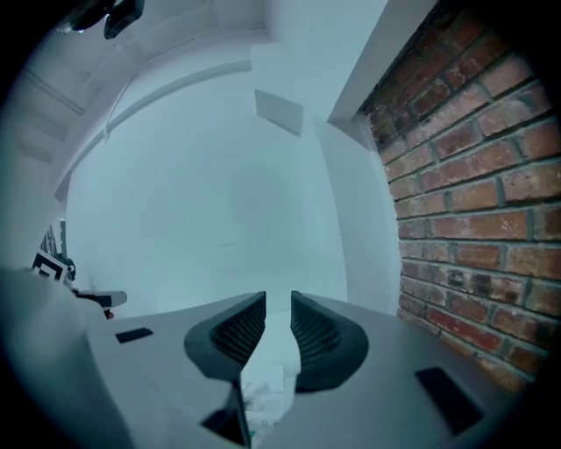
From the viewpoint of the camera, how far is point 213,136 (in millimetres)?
488

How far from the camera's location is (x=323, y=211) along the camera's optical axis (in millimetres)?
431

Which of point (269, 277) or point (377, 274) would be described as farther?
point (269, 277)

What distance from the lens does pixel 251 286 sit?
0.469m

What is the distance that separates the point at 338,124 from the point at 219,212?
1.736ft

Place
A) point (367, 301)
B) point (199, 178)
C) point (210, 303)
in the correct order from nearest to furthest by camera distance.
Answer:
1. point (367, 301)
2. point (210, 303)
3. point (199, 178)

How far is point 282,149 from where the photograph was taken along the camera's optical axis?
19.80 inches

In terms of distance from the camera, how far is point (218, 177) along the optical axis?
0.482 m

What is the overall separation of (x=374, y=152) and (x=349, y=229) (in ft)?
0.912

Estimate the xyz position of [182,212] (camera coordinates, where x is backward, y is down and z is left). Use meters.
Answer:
(-0.466, -0.059, 0.395)

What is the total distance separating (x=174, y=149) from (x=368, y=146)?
80.4 cm

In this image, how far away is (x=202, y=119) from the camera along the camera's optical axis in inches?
19.22

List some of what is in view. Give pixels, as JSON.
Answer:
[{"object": "pack", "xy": [263, 402]}]

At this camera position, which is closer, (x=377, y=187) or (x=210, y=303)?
(x=377, y=187)

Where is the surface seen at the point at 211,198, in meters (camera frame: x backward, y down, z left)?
(-0.477, -0.111, 0.266)

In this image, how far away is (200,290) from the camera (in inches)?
17.93

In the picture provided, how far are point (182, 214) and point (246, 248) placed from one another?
30.2 cm

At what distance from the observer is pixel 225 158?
1.599ft
